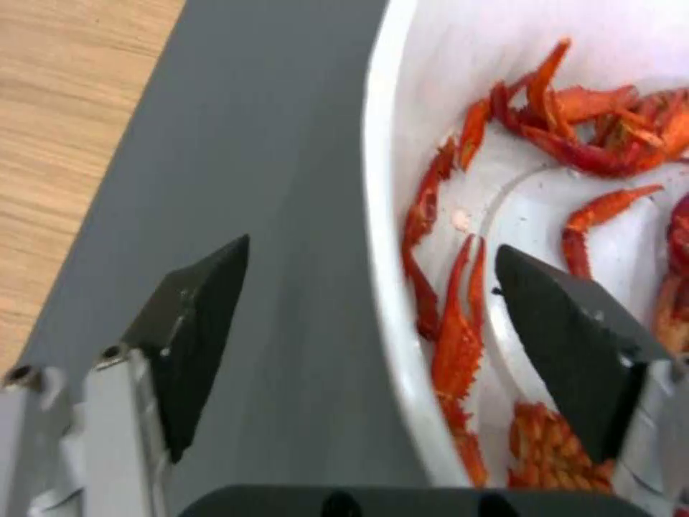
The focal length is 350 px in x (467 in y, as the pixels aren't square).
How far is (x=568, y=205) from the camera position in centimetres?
18.0

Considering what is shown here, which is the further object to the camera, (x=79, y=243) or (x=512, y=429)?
(x=79, y=243)

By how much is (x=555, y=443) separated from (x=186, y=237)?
18.8 cm

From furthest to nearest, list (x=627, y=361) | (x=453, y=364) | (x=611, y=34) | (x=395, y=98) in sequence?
(x=611, y=34), (x=453, y=364), (x=395, y=98), (x=627, y=361)

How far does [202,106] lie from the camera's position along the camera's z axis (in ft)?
0.71

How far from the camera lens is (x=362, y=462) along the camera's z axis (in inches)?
6.24

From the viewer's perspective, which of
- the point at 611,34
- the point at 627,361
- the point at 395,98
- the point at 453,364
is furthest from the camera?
the point at 611,34

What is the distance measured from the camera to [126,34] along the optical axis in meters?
0.23

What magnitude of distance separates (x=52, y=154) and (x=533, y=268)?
9.76 inches

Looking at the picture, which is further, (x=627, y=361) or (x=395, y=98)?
(x=395, y=98)

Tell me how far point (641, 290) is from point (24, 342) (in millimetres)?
297

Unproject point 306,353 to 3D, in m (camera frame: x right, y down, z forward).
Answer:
(-0.018, 0.035, 0.172)

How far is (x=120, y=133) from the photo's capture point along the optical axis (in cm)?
20.5

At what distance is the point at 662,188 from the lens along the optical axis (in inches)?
7.10

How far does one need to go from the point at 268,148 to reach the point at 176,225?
0.06m

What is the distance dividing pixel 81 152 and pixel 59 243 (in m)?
0.04

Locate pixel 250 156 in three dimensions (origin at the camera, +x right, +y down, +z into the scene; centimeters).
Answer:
(-5.6, -4.6, 20.7)

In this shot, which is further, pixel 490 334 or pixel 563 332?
pixel 490 334

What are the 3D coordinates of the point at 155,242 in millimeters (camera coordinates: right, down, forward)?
(-100, -7, 184)

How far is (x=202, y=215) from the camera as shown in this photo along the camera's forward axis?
0.630ft

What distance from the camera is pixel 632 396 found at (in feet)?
0.25

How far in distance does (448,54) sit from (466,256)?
7.1 centimetres

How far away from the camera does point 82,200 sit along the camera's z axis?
0.620 ft
